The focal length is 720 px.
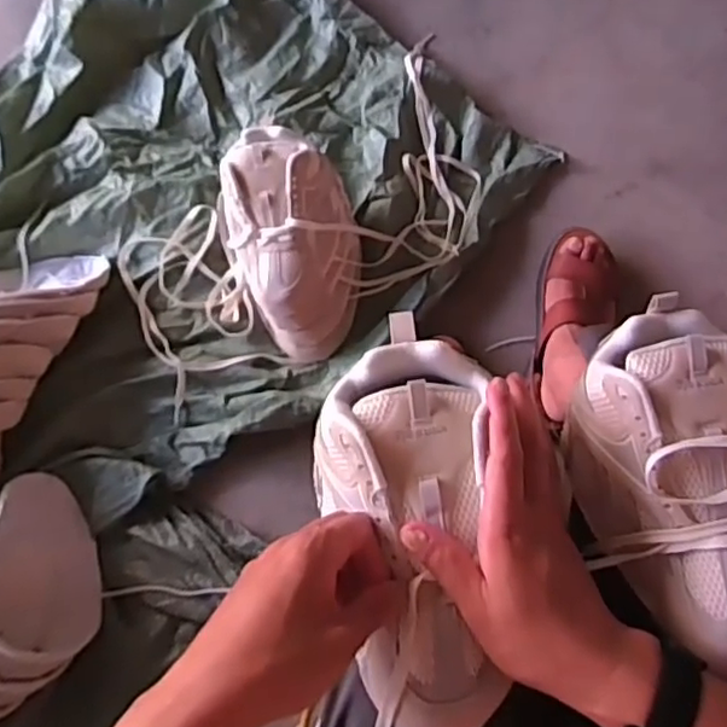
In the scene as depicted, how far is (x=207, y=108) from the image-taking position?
1.08m

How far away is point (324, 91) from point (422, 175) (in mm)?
200

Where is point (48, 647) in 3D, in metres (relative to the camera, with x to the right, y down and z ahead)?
(-0.334, 0.309, 0.924)

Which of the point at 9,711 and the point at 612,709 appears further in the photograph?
the point at 9,711

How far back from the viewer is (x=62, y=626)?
0.94 m

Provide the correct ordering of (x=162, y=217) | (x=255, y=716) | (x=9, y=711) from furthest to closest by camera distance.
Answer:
(x=162, y=217)
(x=9, y=711)
(x=255, y=716)

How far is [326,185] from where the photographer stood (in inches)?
36.05

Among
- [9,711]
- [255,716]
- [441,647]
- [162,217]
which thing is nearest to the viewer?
[255,716]

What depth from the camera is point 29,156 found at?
3.535 ft

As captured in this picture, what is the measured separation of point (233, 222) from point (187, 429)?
0.883 feet

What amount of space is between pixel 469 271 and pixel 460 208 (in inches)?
3.56

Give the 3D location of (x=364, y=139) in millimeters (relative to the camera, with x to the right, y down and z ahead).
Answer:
(6, -327, 1038)

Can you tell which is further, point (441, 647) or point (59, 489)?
point (59, 489)

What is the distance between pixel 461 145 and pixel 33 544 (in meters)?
0.73

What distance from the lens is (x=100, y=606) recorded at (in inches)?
38.14

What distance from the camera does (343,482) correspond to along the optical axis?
1.501 feet

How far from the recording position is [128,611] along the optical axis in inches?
37.49

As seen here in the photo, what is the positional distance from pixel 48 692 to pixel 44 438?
0.29m

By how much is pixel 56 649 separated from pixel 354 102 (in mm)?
782

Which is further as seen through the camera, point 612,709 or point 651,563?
point 651,563

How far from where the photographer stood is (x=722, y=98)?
1.02 metres

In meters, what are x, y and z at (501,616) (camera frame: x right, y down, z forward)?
(0.077, 0.134, 0.393)

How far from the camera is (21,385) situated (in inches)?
38.75
